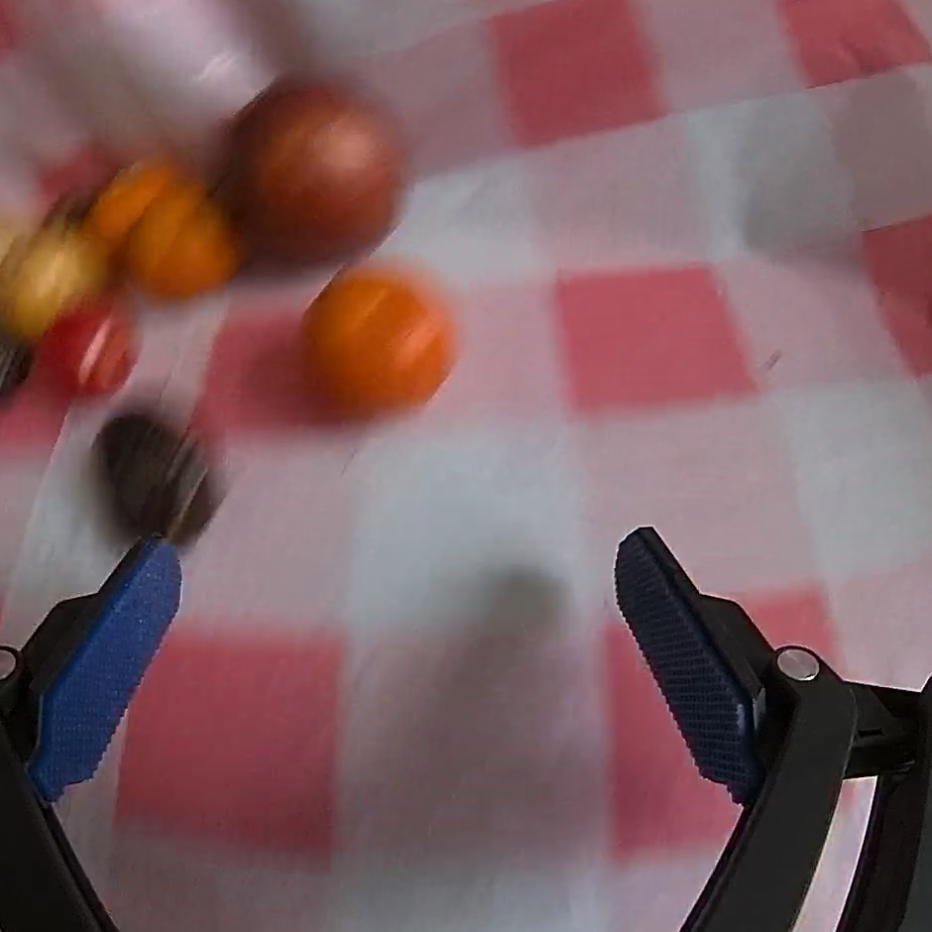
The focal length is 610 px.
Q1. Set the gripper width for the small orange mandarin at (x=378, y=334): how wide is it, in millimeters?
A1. ~37 millimeters

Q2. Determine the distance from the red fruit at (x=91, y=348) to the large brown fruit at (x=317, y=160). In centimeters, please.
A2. ~9.1 centimeters

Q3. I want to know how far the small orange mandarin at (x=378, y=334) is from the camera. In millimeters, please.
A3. ~144 millimeters

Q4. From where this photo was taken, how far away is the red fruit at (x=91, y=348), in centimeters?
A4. ~17.5 centimeters

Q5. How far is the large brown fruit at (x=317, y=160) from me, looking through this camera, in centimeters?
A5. ~17.1 centimeters

